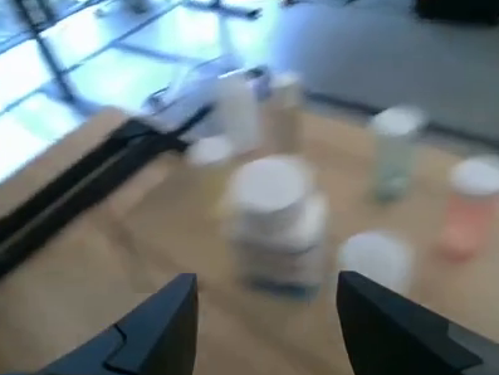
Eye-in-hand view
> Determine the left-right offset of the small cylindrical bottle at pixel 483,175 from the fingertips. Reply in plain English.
That's 12.0 cm right.
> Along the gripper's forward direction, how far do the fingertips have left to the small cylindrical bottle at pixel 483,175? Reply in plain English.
11.2 cm.
